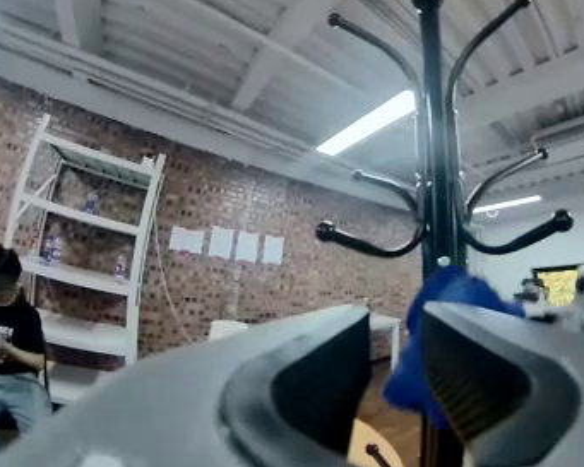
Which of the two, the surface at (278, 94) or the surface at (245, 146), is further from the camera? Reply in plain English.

The surface at (245, 146) is more distant.

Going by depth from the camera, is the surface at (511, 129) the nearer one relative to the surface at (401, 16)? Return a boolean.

False

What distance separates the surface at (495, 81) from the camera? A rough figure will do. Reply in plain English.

The surface at (495, 81) sits about 140 cm away.

